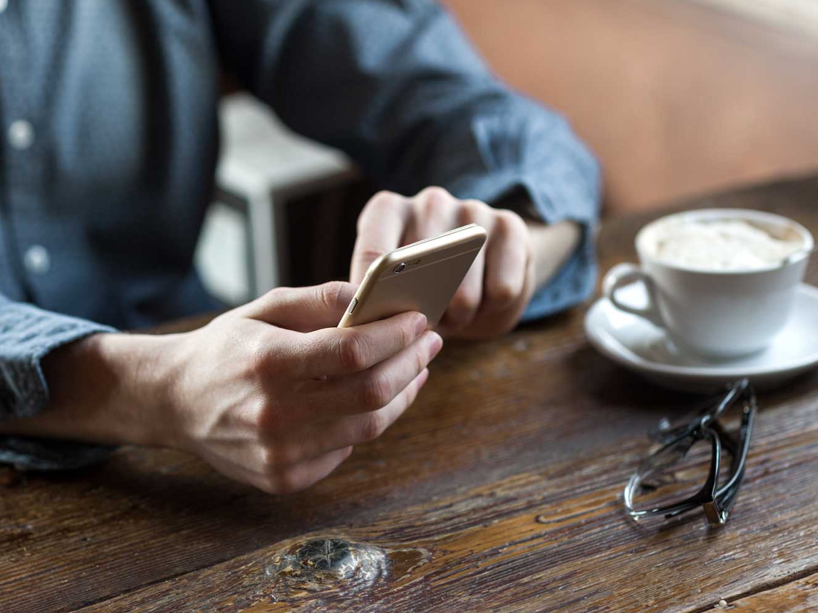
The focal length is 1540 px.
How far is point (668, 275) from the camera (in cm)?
93.5
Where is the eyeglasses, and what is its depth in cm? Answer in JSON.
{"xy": [686, 466], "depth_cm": 86.3}
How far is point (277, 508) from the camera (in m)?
0.86
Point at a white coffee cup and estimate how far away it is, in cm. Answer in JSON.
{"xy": [714, 292], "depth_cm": 92.2}
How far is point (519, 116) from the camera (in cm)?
116.0
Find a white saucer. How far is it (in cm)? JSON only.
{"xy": [705, 375], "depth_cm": 92.5}
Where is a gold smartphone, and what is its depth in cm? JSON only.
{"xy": [416, 278], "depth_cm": 79.5}
